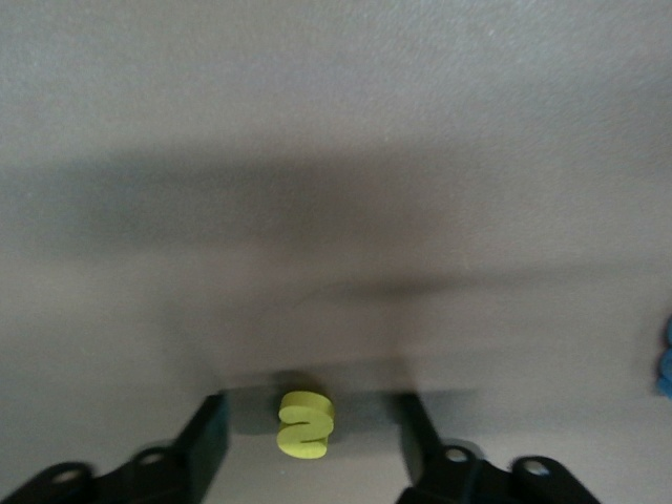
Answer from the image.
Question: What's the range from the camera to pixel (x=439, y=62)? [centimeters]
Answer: 11 cm

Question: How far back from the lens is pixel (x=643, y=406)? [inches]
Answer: 6 in

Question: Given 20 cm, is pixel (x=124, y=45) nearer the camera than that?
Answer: yes

